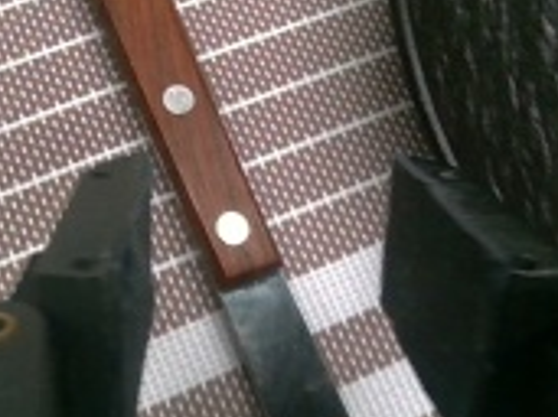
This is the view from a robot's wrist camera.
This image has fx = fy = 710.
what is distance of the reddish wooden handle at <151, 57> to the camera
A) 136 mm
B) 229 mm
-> A)
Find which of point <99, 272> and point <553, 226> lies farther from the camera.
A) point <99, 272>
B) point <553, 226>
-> B)
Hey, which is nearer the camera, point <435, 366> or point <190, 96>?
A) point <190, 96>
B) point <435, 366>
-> B)
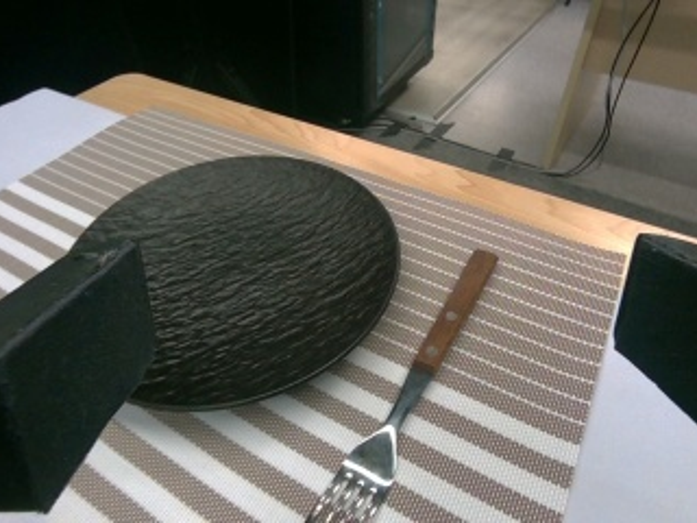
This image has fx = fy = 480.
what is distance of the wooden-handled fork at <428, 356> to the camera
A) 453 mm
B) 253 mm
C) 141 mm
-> B)
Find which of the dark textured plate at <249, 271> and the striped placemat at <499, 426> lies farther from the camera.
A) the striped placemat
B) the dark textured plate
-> B)
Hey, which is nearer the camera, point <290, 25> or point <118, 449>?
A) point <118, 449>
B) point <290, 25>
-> A)
